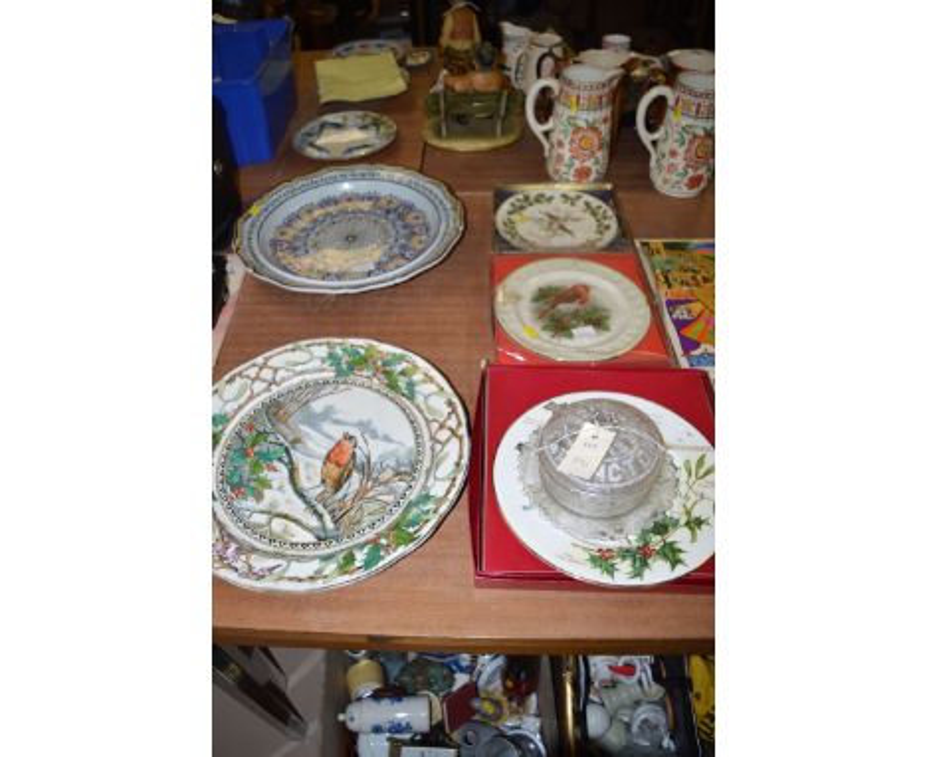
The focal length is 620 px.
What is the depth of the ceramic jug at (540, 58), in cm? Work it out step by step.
Opposite edges: (560, 36), (523, 91)
Physical span ≈ 11.5 cm
Apparent span = √((560 - 523)² + (91 - 36)²) = 66 px
Distance = focal length × physical span / apparent span = 620 × 11.5 / 66 = 108.0 cm
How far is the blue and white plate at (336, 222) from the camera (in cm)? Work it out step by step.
Opposite edges: (234, 243), (464, 216)
Physical span ≈ 32.9 cm
Apparent span = √((464 - 234)² + (243 - 216)²) = 232 px
Distance = focal length × physical span / apparent span = 620 × 32.9 / 232 = 87.9 cm
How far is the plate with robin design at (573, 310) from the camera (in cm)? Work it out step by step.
Opposite edges: (493, 307), (651, 308)
Physical span ≈ 18.6 cm
Apparent span = √((651 - 493)² + (308 - 307)²) = 158 px
Distance = focal length × physical span / apparent span = 620 × 18.6 / 158 = 73.0 cm
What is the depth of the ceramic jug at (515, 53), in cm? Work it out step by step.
Opposite edges: (527, 27), (515, 87)
Physical span ≈ 11.9 cm
Apparent span = √((527 - 515)² + (87 - 27)²) = 61 px
Distance = focal length × physical span / apparent span = 620 × 11.9 / 61 = 121.0 cm
